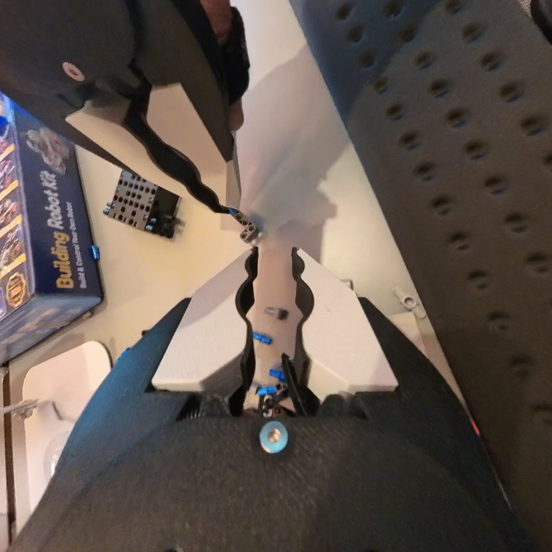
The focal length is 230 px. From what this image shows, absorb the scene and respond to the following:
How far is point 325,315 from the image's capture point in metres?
0.085

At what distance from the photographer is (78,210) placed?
0.887 ft

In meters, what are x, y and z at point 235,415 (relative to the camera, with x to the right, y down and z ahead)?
(-0.031, 0.107, 0.177)

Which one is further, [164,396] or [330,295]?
[330,295]

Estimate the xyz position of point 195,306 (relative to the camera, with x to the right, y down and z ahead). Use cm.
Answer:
(-3.1, 1.2, 9.0)

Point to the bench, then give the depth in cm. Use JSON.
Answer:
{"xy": [143, 268], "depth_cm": 23.7}

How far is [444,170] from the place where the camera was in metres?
0.128

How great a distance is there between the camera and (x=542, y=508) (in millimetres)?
105

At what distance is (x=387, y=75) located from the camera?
14.3cm

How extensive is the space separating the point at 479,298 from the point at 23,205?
1.218 feet

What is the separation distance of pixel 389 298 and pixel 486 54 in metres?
0.142

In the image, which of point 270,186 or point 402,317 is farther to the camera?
point 270,186

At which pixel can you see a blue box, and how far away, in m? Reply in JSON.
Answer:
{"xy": [44, 233], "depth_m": 0.228}

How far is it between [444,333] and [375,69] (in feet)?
0.547

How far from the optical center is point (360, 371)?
0.066 metres

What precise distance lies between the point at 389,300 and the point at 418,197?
64mm

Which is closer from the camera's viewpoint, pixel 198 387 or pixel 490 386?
pixel 198 387

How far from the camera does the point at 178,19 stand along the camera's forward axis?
67 mm

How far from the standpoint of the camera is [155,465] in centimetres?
4.5
